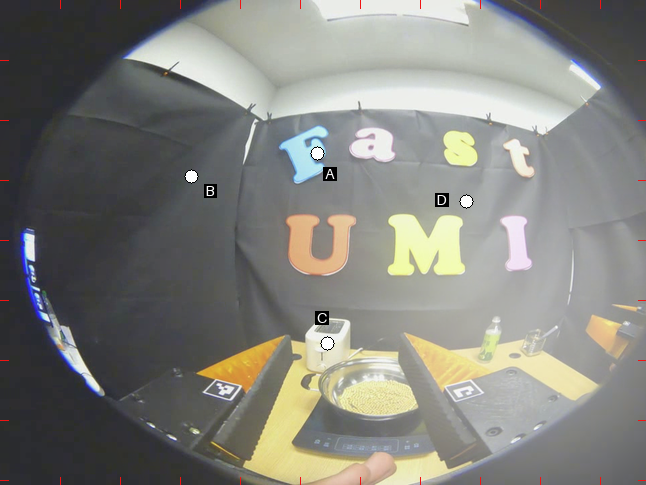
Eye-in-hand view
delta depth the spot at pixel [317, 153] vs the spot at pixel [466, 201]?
22.4 cm.
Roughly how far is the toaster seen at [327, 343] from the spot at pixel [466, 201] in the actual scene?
87.0 cm.
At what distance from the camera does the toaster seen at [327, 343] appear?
56.1 cm.
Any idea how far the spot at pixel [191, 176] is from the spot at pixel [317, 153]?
63.5 cm.
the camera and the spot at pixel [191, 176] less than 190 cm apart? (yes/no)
Yes.
